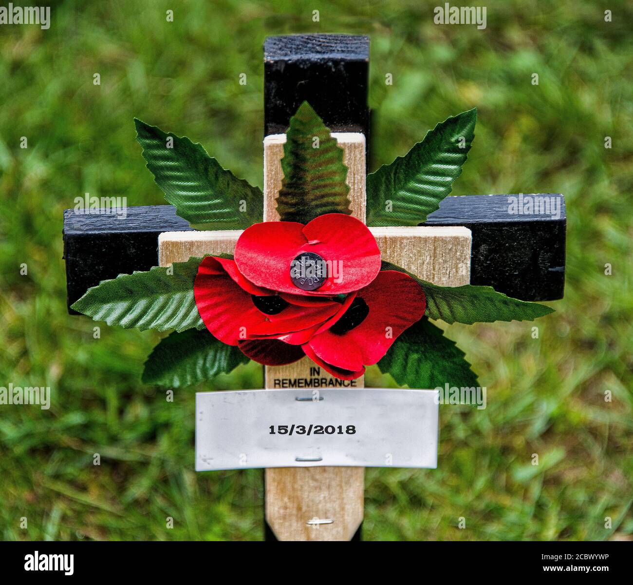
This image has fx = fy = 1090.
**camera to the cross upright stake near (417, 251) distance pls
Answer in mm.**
About 433 millimeters.

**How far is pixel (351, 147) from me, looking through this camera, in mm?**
About 423 millimeters.

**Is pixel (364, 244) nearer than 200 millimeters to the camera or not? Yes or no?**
No.

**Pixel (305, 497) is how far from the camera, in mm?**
About 459 millimeters.

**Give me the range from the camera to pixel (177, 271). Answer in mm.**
About 422 millimeters.

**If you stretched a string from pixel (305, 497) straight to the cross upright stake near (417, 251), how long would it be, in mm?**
About 114 millimeters.

